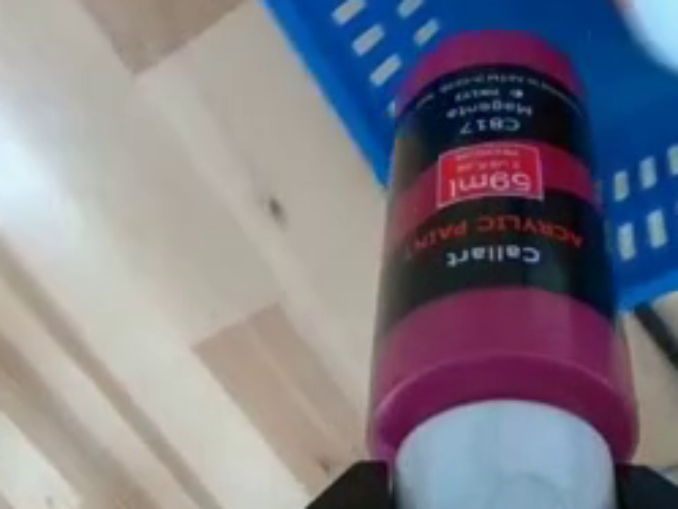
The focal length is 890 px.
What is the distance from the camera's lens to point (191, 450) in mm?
314

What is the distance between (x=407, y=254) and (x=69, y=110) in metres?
0.175

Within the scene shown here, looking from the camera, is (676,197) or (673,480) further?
(673,480)

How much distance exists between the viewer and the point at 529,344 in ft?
0.326

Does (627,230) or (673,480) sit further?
(673,480)

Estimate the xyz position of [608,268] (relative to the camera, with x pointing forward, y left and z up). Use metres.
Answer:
(0.117, -0.036, -0.002)

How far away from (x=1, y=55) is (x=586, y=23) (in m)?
0.162

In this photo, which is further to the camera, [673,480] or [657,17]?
[673,480]

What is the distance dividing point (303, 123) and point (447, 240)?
138 millimetres

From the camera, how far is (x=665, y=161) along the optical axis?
208 mm

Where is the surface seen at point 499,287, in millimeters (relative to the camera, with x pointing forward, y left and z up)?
(106, -19, -4)

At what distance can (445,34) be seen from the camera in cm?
21.8

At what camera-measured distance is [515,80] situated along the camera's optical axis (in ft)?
0.445

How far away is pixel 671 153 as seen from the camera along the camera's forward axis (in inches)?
8.27

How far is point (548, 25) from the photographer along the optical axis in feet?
0.704

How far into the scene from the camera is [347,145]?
245mm

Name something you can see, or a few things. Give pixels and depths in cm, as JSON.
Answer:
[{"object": "red paint bottle", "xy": [496, 238], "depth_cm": 11.2}]

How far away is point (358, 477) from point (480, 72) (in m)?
0.069
